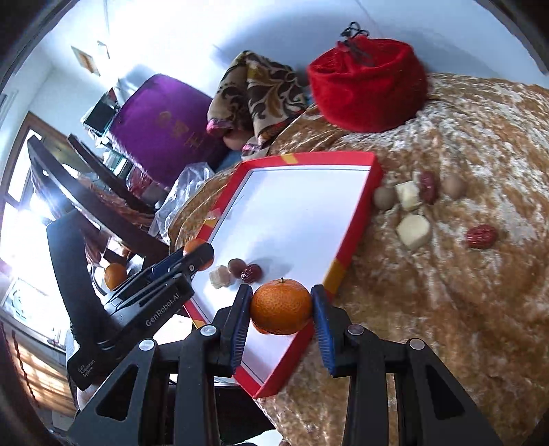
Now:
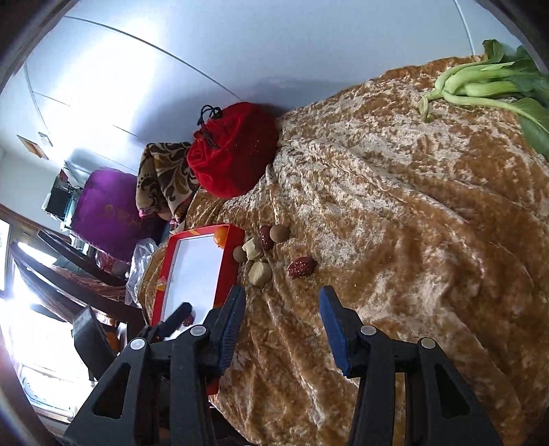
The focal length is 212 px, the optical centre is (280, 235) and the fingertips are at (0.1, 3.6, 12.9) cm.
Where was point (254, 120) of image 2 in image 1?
[414, 60]
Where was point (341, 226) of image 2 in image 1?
[523, 204]
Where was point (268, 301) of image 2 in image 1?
[429, 273]
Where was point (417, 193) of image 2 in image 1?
out of view
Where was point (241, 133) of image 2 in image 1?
[405, 63]
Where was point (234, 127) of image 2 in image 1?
[396, 53]
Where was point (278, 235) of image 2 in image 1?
[451, 188]
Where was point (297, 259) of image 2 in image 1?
[478, 226]
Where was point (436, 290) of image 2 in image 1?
out of view
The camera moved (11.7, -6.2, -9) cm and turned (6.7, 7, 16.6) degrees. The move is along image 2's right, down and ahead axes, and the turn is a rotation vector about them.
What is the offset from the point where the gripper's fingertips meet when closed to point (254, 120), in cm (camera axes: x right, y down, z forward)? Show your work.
Same point in image 1: (414, 60)
Lens distortion: too large to triangulate
Estimated depth ≈ 28.1 cm
Right of the camera ≈ -3.8 cm
Down from the camera ≈ -17.1 cm
From the fingertips = (right, down, depth) - fingertips = (-3.8, -17.1, 28.1) - (0.1, 3.6, 12.9) = (-3.9, -20.7, 15.2) cm
Would closing now pinch that exact spot? no
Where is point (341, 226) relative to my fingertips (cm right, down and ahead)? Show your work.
Same point in image 1: (523, 204)
Lens distortion: too large to triangulate
Estimated depth ≈ 19.9 cm
Right of the camera ≈ 5.9 cm
Down from the camera ≈ -0.9 cm
From the fingertips = (right, down, depth) - fingertips = (5.9, -0.9, 19.9) - (0.1, 3.6, 12.9) = (5.8, -4.5, 7.0) cm
Would closing now pinch that exact spot? no
